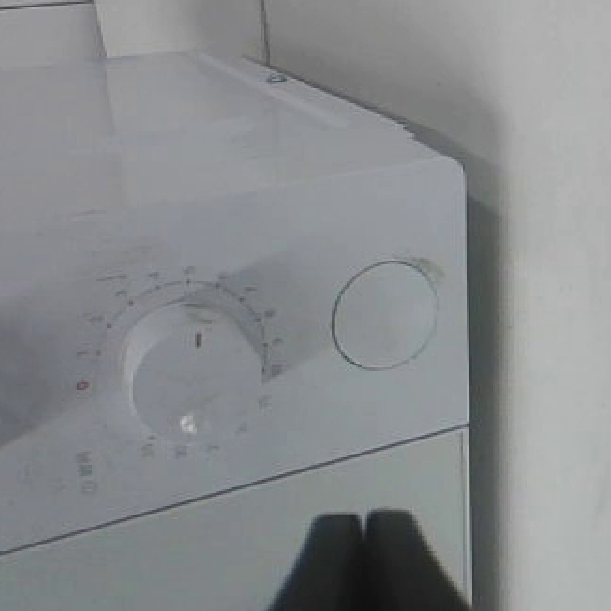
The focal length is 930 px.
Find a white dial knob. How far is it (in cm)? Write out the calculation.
Position in the image: (190, 360)
Edge pixels: (122, 372), (261, 372)
Span in the image = 261 - 122 = 139 px
Real span: about 3.7 cm
Distance = focal length * real span / span in the image = 930 * 3.7 / 139 = 24.8 cm
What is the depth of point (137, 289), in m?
0.253
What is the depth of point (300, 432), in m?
0.290
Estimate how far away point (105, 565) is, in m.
0.282
